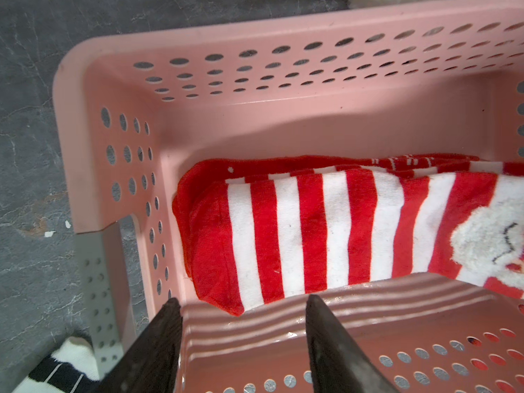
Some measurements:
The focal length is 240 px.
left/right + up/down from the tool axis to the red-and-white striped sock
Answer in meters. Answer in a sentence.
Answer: Before approaching the red-and-white striped sock, the arm must first move 0.03 metres right and 0.00 metres up.
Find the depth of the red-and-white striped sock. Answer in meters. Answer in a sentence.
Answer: The z-distance from the camera to the red-and-white striped sock is 0.14 metres.
